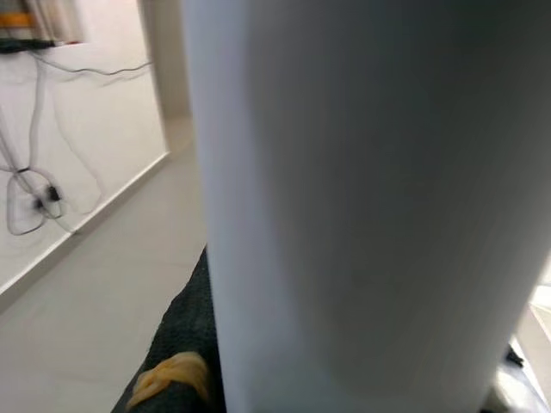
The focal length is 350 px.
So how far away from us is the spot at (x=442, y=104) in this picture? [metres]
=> approximately 0.085 metres
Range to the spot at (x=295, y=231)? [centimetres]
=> approximately 10.6 centimetres
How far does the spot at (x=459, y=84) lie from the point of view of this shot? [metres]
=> approximately 0.083 metres
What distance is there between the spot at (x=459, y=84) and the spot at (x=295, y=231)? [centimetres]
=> approximately 5.7 centimetres
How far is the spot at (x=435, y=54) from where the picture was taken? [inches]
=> approximately 3.2 inches
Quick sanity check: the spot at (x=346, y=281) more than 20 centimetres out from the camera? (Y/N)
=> N
